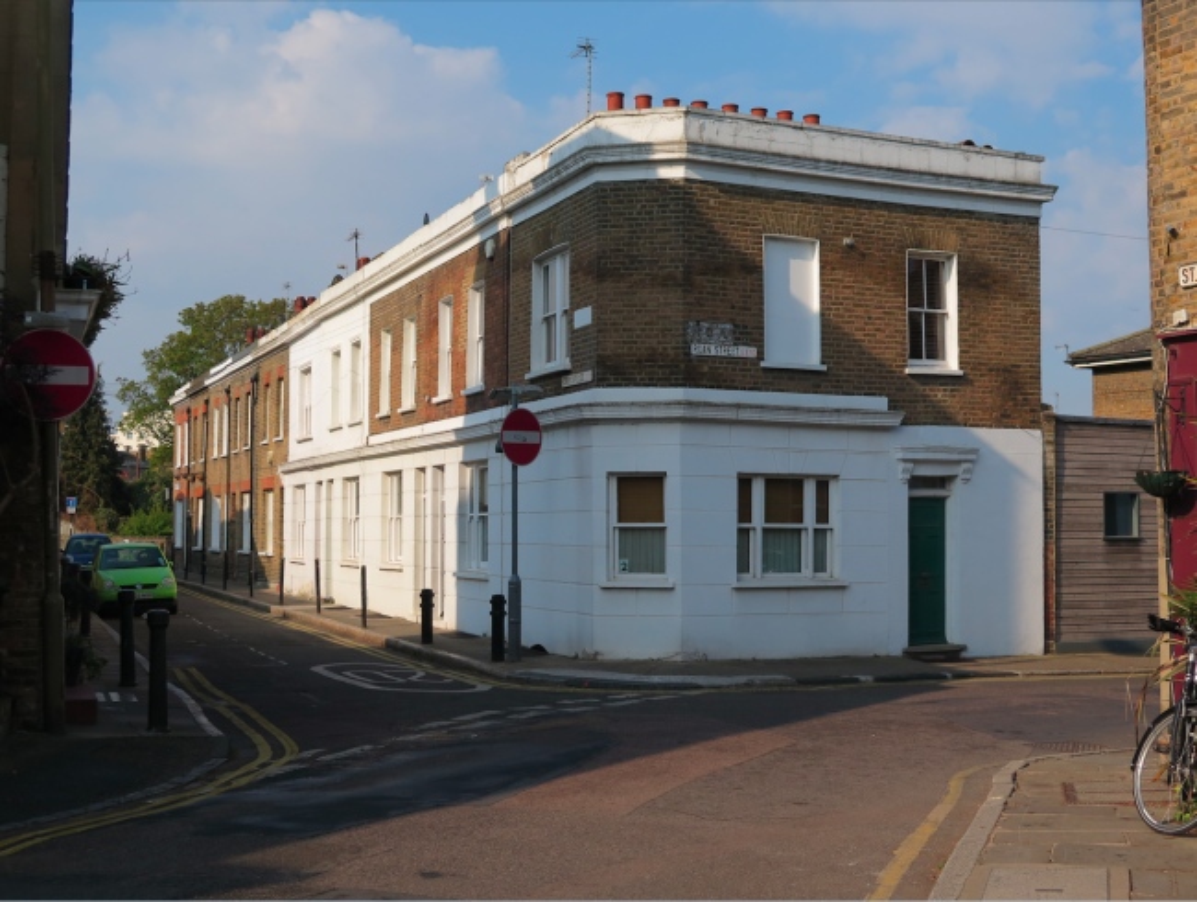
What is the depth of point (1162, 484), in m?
9.992
